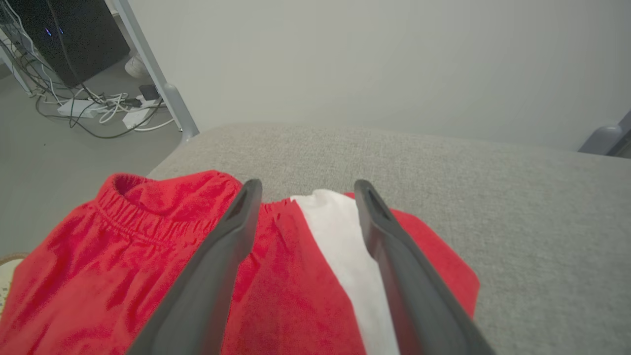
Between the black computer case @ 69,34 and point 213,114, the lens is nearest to point 213,114.
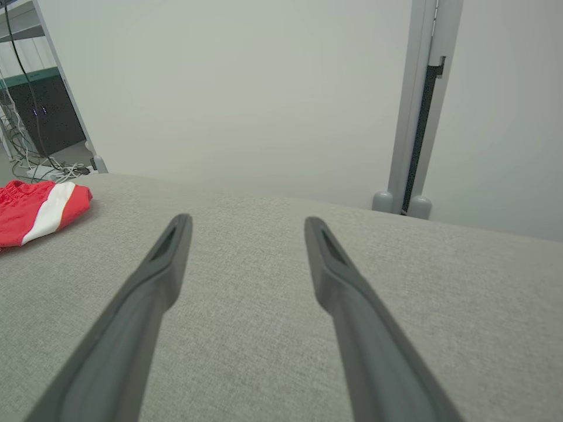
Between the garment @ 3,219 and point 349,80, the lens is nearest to the garment @ 3,219.
